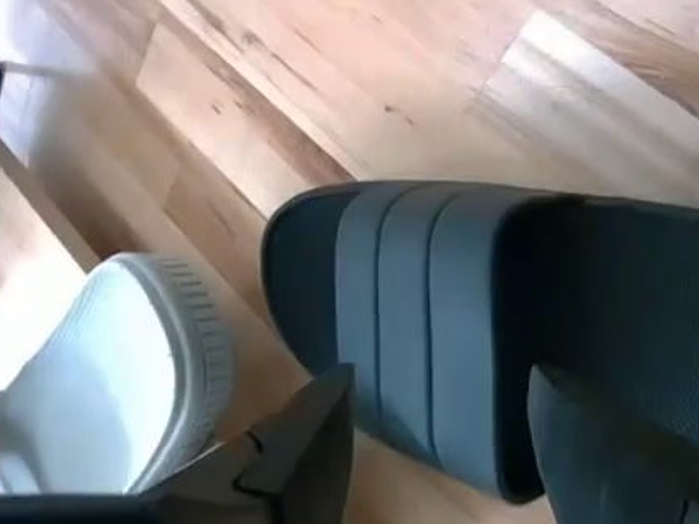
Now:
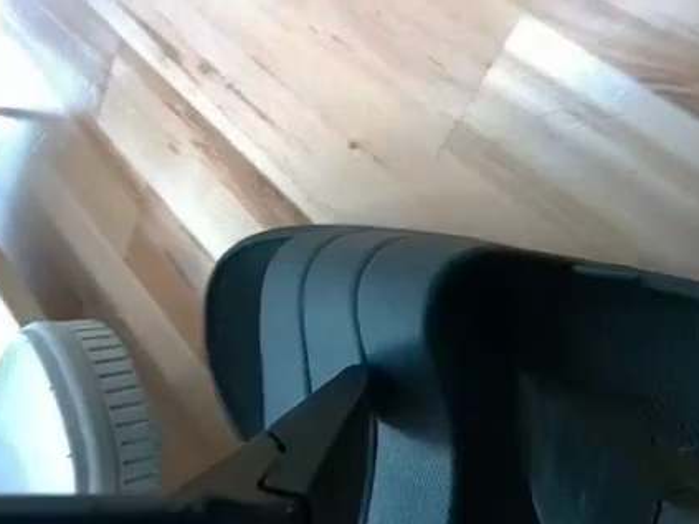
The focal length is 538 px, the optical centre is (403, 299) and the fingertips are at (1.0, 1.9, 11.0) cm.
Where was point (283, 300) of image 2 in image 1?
[359, 246]
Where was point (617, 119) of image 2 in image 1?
[605, 94]
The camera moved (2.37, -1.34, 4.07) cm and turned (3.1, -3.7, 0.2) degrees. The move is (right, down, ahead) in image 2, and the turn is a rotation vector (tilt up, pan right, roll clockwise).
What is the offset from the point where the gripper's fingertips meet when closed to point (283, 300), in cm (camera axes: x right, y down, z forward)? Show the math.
Match in image 1: (359, 246)
Lens distortion: small
Corrected for the turn = (359, 246) rotated by (-3.1, 3.7, -0.2) degrees = (394, 275)
Parallax in x = 394 − 283 = 111 px
Pixels from centre = 394 − 403 = -9 px
Depth = (focal length × move right − pixels from centre × move ahead) / parallax = (538 × 2.37 − (-9) × 4.07) / 111 = (1275.06 − (-36.63)) / 111 = 1311.69 / 111 = 11.8 cm
Right of the camera = (x − centre x) × depth / focal length = (283 − 403) × 11.8 / 538 = -2.6 cm
Down from the camera = (y − centre y) × depth / focal length = (300 − 299) × 11.8 / 538 = 0.0 cm
From the fingertips = (right, down, depth) − fingertips = (-2.6, 0.0, 11.8) − (1.0, 1.9, 11.0) = (-3.6, -1.9, 0.8) cm
Would the fingertips close on that exact spot? no
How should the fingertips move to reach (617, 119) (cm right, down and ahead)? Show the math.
Match in image 1: (605, 94)
Lens distortion: small
Corrected for the turn = (605, 94) rotated by (-3.1, 3.7, -0.2) degrees = (641, 121)
Parallax in x = 641 − 617 = 24 px
Pixels from centre = 641 − 403 = 238 px
Depth = (focal length × move right − pixels from centre × move ahead) / parallax = (538 × 2.37 − 238 × 4.07) / 24 = (1275.06 − 968.66) / 24 = 306.4 / 24 = 12.8 cm
Right of the camera = (x − centre x) × depth / focal length = (617 − 403) × 12.8 / 538 = 5.1 cm
Down from the camera = (y − centre y) × depth / focal length = (119 − 299) × 12.8 / 538 = -4.3 cm
From the fingertips = (right, down, depth) − fingertips = (5.1, -4.3, 12.8) − (1.0, 1.9, 11.0) = (4.1, -6.2, 1.8) cm
Would the fingertips close on that exact spot? no
